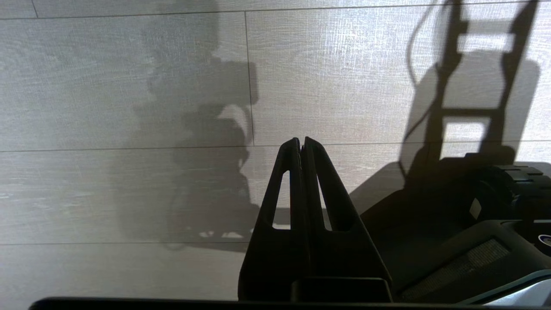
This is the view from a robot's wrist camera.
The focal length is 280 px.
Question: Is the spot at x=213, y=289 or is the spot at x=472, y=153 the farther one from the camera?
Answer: spot at x=213, y=289

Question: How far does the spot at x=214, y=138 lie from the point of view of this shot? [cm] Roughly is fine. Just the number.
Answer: 45

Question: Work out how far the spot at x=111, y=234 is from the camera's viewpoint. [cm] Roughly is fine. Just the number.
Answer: 54

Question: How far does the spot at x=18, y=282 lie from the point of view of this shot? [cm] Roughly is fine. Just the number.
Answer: 60

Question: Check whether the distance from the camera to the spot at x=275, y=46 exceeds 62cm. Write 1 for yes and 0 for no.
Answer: 0

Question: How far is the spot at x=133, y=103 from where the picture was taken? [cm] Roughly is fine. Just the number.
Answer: 43

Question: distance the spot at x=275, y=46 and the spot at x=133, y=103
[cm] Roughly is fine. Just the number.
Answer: 23

